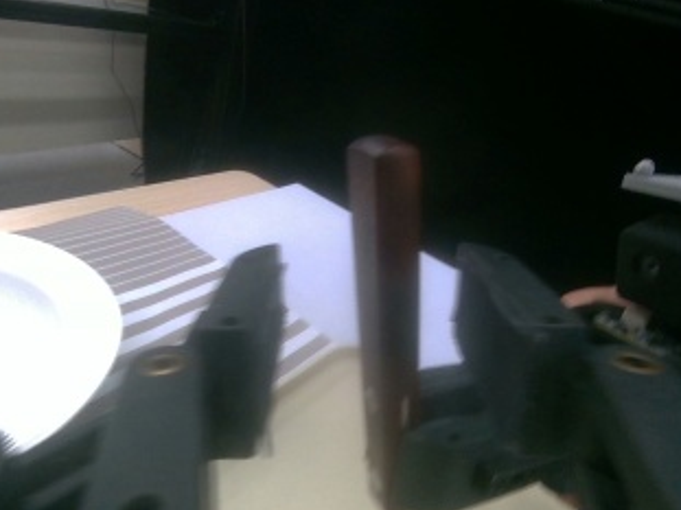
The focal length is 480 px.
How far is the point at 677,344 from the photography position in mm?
152

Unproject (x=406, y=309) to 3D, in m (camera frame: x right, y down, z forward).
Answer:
(0.014, 0.012, 0.103)

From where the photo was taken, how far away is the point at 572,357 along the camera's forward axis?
0.247 ft

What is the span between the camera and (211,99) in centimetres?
127.9

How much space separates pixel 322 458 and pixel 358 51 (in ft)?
2.772

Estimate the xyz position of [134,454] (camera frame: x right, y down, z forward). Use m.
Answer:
(-0.022, 0.021, 0.050)

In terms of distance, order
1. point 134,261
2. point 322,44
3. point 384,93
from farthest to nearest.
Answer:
point 322,44 > point 384,93 > point 134,261

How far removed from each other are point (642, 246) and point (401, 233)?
0.333 feet

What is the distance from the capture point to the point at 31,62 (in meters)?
1.275

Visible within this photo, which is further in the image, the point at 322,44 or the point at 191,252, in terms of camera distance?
the point at 322,44

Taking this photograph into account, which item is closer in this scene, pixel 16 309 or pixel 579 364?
pixel 579 364

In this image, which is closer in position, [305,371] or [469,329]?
[469,329]

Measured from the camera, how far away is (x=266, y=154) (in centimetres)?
118.8

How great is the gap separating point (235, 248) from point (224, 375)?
1.280ft

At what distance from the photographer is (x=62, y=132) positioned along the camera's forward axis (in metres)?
1.435

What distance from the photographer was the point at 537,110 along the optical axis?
752mm

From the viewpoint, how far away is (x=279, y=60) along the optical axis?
3.552ft

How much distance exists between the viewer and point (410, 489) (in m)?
0.116

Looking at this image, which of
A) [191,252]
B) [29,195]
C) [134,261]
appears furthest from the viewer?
[29,195]

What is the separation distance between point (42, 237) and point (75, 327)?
17.0 cm

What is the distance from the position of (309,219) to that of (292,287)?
140 millimetres

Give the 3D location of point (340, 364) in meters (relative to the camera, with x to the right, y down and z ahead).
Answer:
(0.000, 0.080, 0.346)

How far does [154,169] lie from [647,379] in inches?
60.74
